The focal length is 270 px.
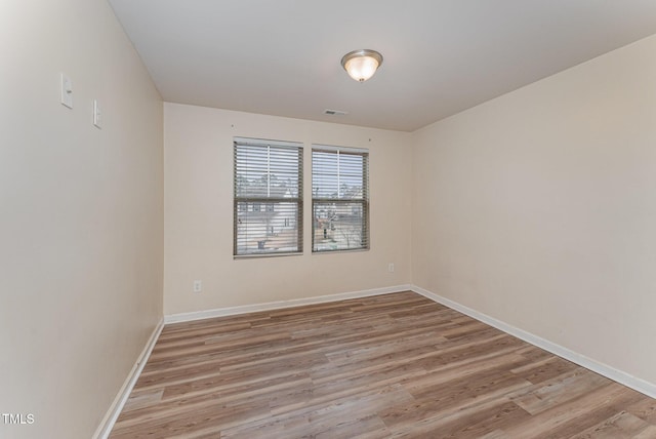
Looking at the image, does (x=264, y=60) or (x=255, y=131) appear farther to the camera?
(x=255, y=131)

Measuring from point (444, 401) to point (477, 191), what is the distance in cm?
223

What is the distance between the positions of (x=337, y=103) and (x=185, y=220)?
7.05ft

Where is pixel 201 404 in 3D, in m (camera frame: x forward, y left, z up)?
(1.77, 0.82, -1.20)

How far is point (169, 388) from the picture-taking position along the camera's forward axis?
6.31 feet

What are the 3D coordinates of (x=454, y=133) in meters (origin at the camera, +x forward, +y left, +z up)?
(3.43, -1.59, 1.08)

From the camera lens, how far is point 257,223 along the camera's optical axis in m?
3.43

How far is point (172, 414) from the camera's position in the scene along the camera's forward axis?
1.68 m

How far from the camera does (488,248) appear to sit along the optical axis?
3.01 metres

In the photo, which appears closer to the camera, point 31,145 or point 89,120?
point 31,145

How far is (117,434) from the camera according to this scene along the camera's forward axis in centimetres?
152

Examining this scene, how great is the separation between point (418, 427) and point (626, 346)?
1705 mm

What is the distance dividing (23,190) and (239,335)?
2221mm

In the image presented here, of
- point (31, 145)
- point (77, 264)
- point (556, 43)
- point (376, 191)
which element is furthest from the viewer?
point (376, 191)

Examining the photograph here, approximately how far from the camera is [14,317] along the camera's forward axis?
88 centimetres

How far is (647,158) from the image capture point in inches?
73.7

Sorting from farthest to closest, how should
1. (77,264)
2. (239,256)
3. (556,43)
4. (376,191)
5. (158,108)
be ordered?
(376,191) → (239,256) → (158,108) → (556,43) → (77,264)

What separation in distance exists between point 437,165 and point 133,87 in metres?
3.38

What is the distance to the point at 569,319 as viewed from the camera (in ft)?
7.56

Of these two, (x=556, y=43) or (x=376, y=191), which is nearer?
(x=556, y=43)

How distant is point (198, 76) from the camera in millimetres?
2408

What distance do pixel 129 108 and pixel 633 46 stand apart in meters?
3.59

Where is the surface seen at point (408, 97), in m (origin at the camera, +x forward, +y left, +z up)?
(2.88, -0.85, 1.28)
